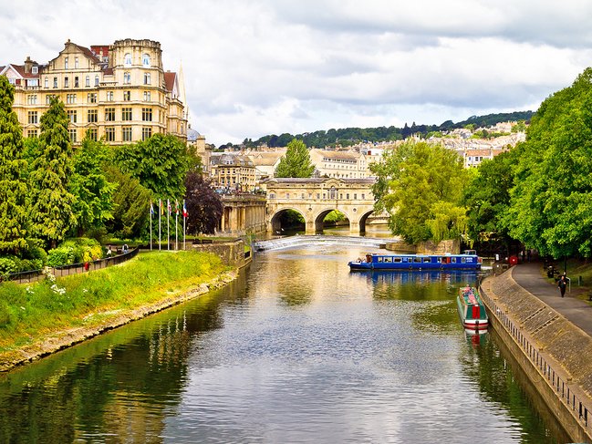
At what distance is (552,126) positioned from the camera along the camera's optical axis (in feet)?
228

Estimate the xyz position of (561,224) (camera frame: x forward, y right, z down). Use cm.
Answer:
(5460, 1679, 17)

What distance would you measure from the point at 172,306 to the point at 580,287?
2886cm

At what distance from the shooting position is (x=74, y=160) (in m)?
69.6

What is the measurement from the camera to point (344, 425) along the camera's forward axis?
33829mm

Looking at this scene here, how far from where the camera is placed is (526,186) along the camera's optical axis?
6702cm

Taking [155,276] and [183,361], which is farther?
[155,276]

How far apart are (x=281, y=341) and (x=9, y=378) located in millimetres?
16613

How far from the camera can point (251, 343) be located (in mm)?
49918

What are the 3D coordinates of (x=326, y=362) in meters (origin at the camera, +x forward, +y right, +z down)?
(44.98, 1.57, 7.34)

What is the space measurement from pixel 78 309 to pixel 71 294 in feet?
3.47

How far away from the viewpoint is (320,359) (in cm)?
4561

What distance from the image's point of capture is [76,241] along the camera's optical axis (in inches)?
2596

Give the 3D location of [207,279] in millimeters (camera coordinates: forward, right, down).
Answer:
(77876, -8012, 5204)

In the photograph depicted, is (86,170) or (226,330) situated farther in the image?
(86,170)

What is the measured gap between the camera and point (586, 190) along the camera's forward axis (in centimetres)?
5609

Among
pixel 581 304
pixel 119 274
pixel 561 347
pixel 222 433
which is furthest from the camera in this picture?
pixel 119 274

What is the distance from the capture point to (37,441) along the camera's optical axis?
31.2m

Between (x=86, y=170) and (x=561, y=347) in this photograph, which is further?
(x=86, y=170)

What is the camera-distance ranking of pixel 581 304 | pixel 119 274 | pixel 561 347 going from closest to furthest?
pixel 561 347, pixel 581 304, pixel 119 274

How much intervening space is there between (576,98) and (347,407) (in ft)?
130

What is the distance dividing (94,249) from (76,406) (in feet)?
103

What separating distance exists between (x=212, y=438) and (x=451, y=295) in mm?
45254
